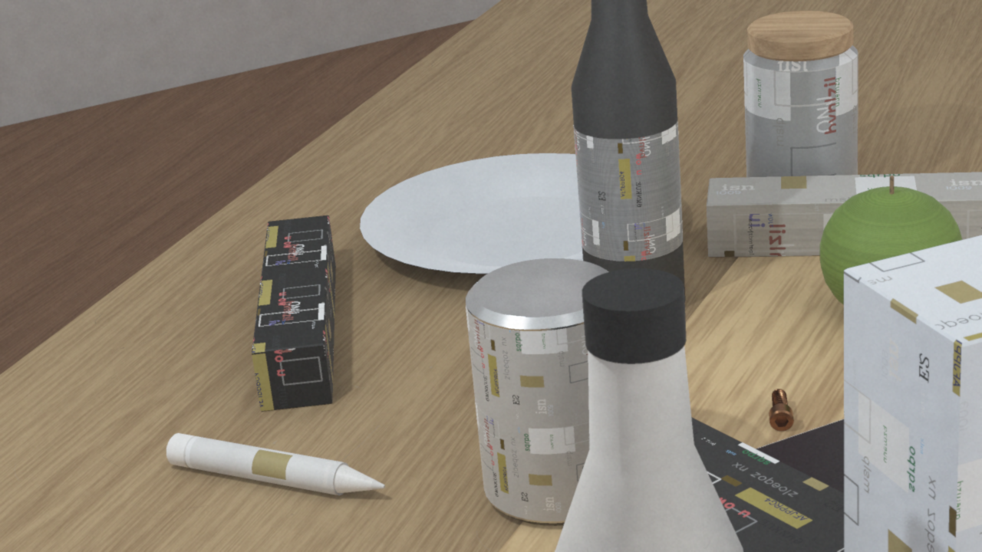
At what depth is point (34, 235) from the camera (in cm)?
301.5

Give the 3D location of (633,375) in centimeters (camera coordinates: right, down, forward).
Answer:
(4.1, 2.9, 50.0)

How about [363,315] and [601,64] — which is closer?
[601,64]

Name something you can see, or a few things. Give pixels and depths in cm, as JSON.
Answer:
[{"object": "marker", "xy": [267, 465], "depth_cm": 86.8}, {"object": "can", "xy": [531, 385], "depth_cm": 78.3}]

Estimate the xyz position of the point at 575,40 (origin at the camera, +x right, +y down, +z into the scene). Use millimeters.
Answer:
(77, -214, 1558)

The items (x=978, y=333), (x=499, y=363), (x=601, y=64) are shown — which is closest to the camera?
(x=978, y=333)

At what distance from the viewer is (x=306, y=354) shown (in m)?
0.937

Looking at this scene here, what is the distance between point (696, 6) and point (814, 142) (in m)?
0.546

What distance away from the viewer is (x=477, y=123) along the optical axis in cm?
136.7

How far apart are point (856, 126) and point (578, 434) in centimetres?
42.4

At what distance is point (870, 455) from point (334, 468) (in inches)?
15.11

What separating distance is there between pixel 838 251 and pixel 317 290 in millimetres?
298

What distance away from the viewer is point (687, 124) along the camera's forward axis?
1.324m

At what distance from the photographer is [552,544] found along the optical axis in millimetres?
802

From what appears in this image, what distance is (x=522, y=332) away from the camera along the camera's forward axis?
0.773m

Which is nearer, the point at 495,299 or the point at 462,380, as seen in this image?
the point at 495,299

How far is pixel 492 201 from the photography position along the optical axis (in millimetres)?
1200

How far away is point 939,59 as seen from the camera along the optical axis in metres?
1.418
